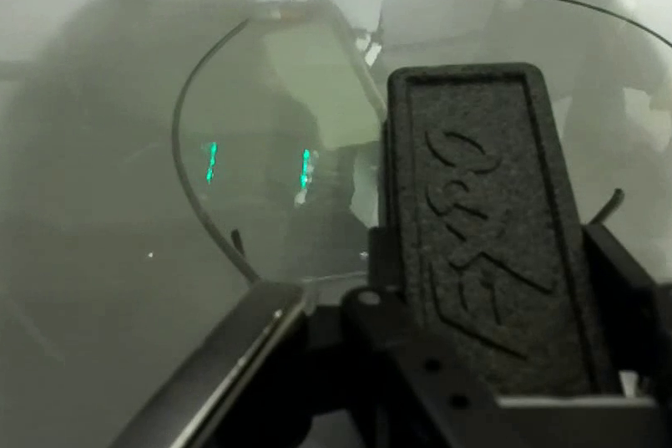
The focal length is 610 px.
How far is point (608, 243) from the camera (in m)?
0.152
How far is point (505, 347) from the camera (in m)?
0.138
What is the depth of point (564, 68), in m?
0.268
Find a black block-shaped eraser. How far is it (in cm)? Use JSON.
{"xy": [477, 210], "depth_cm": 15.8}
